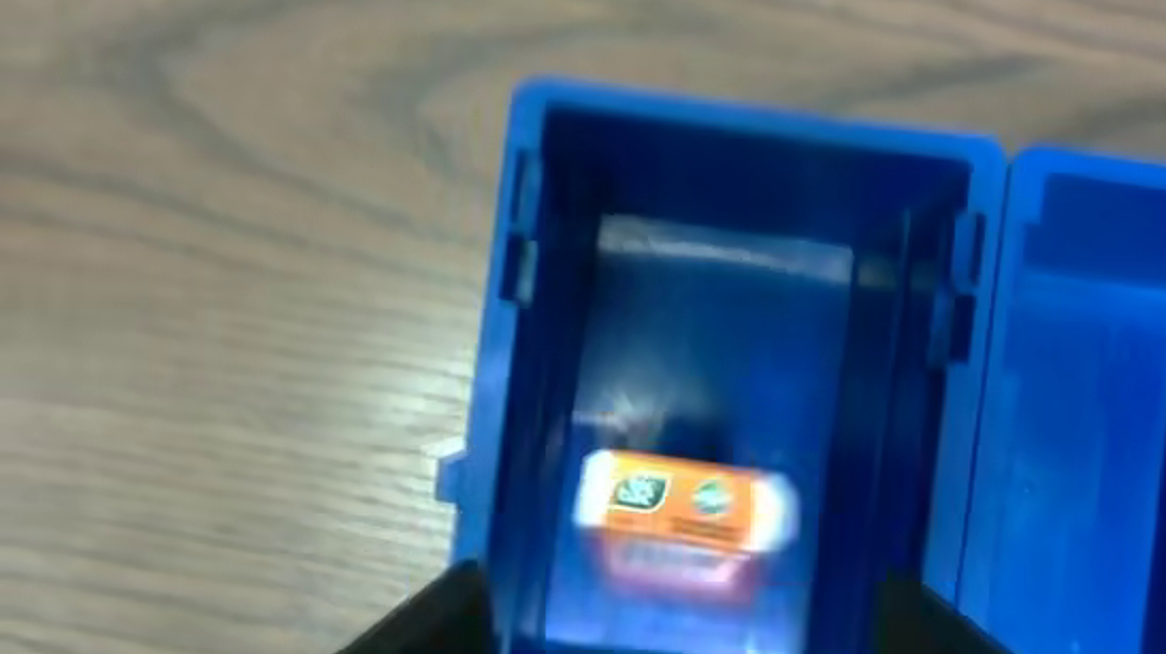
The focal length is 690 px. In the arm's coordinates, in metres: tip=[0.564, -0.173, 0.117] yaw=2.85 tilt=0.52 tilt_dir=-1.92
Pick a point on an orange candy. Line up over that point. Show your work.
Orange candy: at (687, 516)
Spot straight below the gripper: (663, 510)
Error right in the picture ≈ 0.007 m
Error up in the picture ≈ -0.001 m
Picture right, in the arm's axes = (cos(yaw), sin(yaw)) = (cos(2.85), sin(2.85)) = (-0.958, 0.287)
Picture up, in the arm's axes = (-sin(yaw), cos(yaw)) = (-0.287, -0.958)
Move = error right × picture right + error up × picture up = 0.007 × (-0.958, 0.287) + (-0.001) × (-0.287, -0.958) = (-0.006, 0.003) m
Goal = tip + move = (0.564, -0.173) + (-0.006, 0.003) = (0.558, -0.170) m
Distance to move = √((-0.006)² + 0.003²) = 0.007 m
Already lined up (within 0.02 m)? 0.007 < 0.02, so yes
